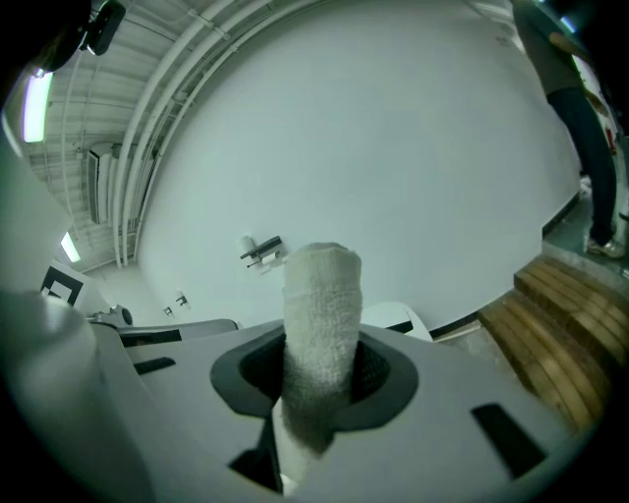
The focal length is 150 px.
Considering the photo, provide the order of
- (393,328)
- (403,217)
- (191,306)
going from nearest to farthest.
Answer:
(393,328) → (403,217) → (191,306)

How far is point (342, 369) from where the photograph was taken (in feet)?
0.221

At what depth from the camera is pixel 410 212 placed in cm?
63.3

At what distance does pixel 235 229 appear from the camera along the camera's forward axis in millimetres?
955

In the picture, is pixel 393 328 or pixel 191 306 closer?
pixel 393 328

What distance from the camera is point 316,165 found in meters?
0.700

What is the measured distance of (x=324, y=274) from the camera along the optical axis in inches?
3.00

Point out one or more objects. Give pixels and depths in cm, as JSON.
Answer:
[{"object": "lid", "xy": [397, 318], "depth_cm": 53.8}, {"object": "cloth", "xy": [320, 329], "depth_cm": 7.1}]

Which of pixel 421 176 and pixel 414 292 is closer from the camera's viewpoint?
pixel 421 176

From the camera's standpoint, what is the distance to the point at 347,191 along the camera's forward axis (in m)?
0.693

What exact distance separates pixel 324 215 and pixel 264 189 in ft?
1.291

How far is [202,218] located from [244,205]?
0.483m

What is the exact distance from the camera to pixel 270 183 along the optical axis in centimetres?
79.5

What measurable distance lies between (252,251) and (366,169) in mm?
759

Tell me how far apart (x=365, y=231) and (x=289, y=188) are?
0.464m

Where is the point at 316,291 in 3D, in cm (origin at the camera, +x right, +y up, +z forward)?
(0.1, -2.1, 7.5)

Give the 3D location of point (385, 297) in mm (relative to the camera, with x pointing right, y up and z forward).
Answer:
(401, -269, 780)

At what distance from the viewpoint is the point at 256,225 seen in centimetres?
89.6
